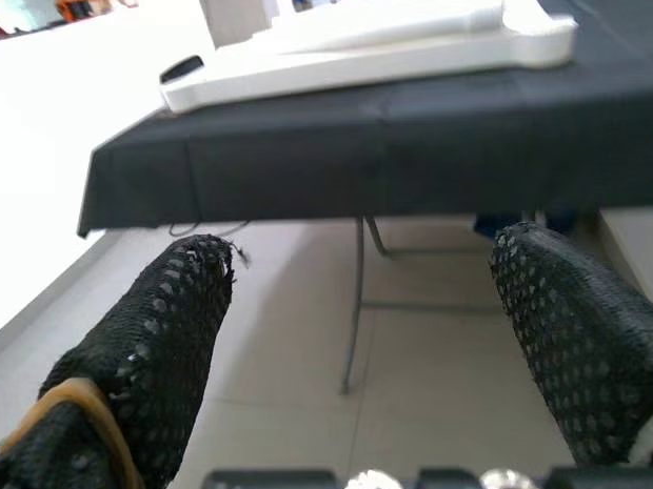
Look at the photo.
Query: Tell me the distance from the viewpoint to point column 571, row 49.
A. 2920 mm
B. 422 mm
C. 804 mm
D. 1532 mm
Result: B.
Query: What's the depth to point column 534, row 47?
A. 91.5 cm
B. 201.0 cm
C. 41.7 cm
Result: C.
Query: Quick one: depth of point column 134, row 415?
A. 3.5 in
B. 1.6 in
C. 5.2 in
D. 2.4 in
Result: D.
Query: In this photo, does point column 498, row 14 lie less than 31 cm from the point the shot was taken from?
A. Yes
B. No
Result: B.
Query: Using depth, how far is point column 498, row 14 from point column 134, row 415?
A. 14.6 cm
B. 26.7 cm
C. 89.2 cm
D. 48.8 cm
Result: D.
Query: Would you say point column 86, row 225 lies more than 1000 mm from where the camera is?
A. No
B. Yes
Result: A.
